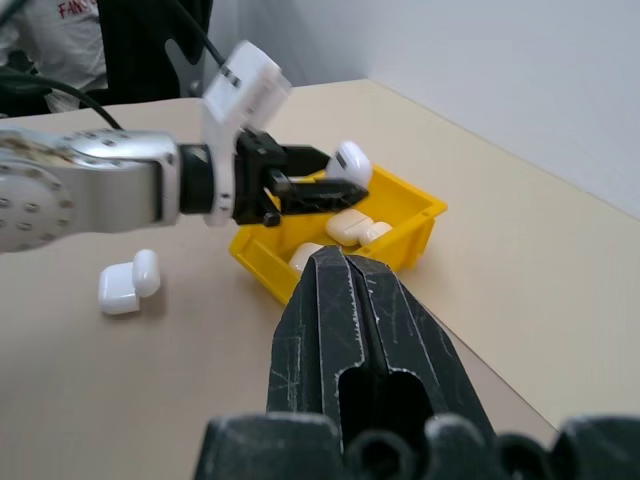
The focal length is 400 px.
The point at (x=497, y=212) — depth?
565mm.
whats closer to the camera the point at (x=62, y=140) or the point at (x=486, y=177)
The point at (x=62, y=140).
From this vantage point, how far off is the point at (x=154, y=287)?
341mm.
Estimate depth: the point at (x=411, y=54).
766mm.
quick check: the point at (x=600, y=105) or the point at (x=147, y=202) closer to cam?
The point at (x=147, y=202).
